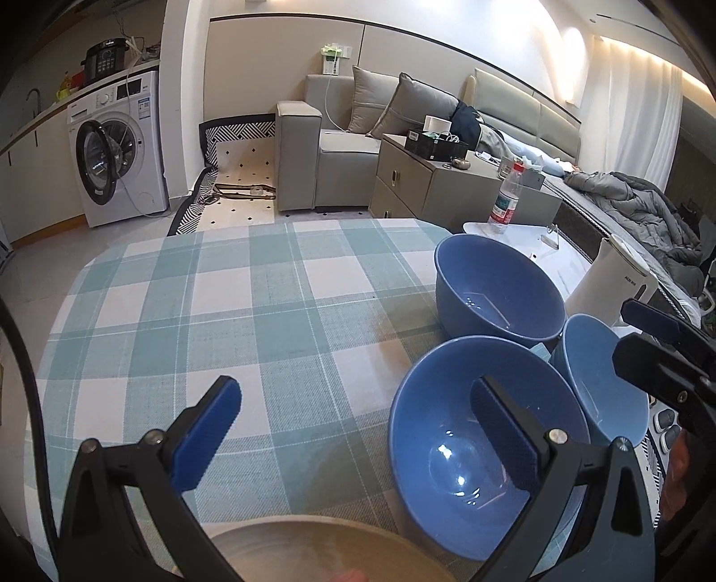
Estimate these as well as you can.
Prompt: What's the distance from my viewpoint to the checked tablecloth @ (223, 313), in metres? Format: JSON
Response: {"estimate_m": 0.287}

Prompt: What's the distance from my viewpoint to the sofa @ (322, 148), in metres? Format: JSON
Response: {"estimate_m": 1.154}

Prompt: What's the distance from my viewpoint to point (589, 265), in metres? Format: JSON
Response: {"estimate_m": 0.772}

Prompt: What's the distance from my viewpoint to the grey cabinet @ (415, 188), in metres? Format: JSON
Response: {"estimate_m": 0.811}

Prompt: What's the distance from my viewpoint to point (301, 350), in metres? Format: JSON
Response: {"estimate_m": 0.270}

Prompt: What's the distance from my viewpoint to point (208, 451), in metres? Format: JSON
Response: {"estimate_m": 0.074}

